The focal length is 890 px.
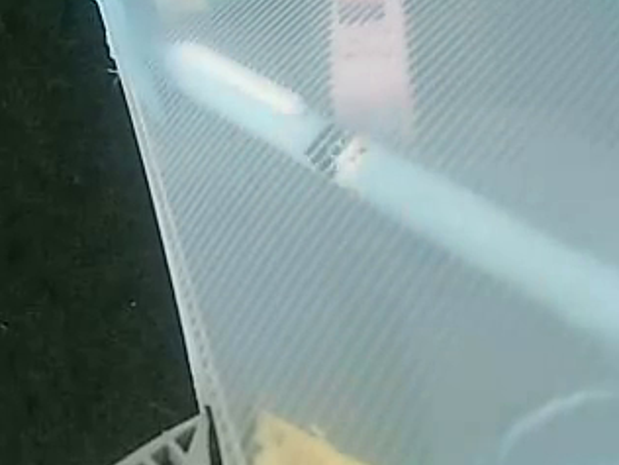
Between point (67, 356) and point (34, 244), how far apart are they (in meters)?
0.041

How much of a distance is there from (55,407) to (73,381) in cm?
1.0

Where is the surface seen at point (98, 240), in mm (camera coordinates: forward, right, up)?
(314, -74, -3)

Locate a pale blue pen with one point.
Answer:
(496, 240)

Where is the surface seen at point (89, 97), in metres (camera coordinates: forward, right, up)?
(0.323, -0.078, 0.048)

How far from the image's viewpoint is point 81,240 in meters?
0.314

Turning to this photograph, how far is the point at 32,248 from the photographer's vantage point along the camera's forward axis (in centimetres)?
31.4

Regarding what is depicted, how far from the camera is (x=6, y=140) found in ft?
1.057

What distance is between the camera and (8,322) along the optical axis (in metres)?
0.309

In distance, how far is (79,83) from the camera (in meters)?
0.324

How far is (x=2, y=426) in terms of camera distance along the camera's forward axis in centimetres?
30.2

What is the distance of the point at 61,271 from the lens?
1.023ft

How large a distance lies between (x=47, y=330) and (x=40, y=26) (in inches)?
4.30

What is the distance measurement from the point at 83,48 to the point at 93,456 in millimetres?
144

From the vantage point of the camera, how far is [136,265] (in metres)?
0.312
